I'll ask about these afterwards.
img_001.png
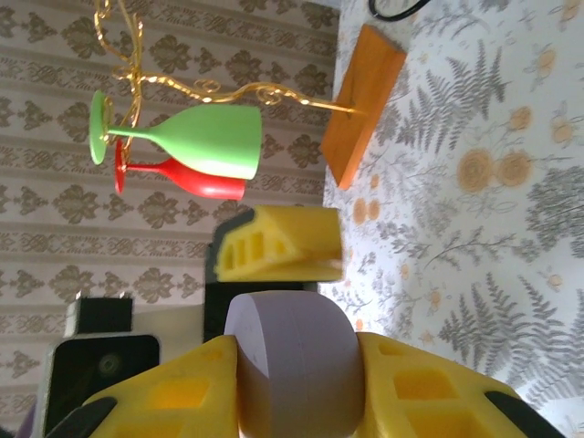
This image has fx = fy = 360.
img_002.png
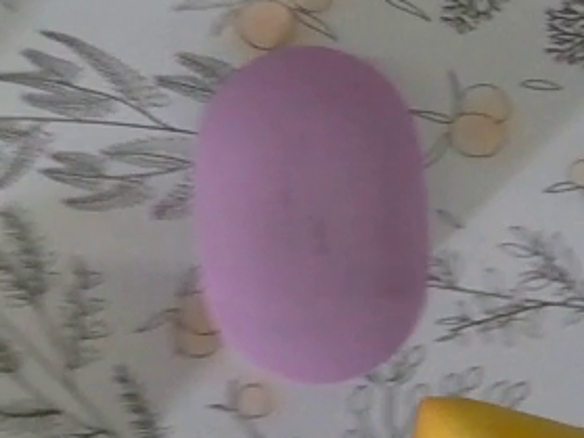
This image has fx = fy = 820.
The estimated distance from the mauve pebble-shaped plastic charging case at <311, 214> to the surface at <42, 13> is 7.1cm.
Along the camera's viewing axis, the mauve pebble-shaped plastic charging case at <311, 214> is 14.3cm out.
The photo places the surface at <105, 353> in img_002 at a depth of 16.7cm.
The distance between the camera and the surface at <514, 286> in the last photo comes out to 17.5cm.
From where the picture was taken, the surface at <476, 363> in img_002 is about 17.5cm away.
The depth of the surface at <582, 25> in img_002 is 17.3cm.
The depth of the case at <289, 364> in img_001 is 7.4cm.
